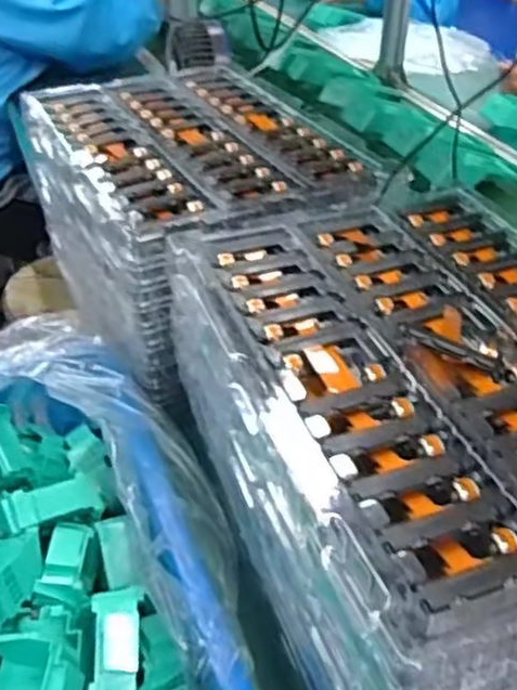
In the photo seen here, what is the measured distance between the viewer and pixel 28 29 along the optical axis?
4.778 ft

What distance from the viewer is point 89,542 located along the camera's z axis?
24.75 inches

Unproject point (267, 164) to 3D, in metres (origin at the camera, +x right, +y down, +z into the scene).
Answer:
(0.010, -0.179, 0.712)

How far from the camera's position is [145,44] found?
1.626 metres

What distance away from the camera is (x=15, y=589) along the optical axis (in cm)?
56.6

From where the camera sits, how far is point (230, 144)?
755 millimetres

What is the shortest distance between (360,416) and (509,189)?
0.907 m

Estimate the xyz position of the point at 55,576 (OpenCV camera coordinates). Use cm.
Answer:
(-15.2, 17.3, 58.7)

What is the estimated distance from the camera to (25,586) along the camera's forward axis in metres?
0.571

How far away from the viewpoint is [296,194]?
0.660m

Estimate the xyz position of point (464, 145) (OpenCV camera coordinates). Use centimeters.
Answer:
(36.4, -35.6, 127.1)

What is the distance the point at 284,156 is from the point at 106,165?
17.4 cm

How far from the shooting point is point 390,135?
4.130ft

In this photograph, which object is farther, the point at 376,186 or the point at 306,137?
the point at 306,137

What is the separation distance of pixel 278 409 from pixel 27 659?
258 millimetres

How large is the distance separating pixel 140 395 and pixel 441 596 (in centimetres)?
38.0

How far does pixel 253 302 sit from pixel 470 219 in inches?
8.71

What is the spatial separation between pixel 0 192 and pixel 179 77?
77.2 cm

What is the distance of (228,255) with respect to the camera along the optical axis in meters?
0.570
